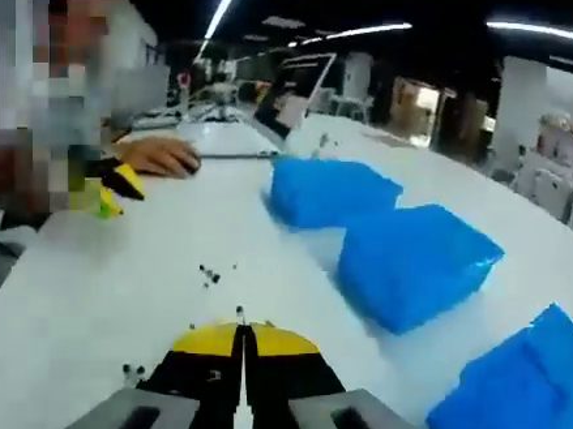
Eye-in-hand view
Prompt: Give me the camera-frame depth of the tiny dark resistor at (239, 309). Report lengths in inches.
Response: 8.2 inches

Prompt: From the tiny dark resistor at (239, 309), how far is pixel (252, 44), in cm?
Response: 491.4 centimetres

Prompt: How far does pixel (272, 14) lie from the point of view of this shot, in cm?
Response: 381.2 centimetres

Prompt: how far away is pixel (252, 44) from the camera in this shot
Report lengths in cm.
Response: 407.8 centimetres

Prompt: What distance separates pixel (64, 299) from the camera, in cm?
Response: 16.8 centimetres

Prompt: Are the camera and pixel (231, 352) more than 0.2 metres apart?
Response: No

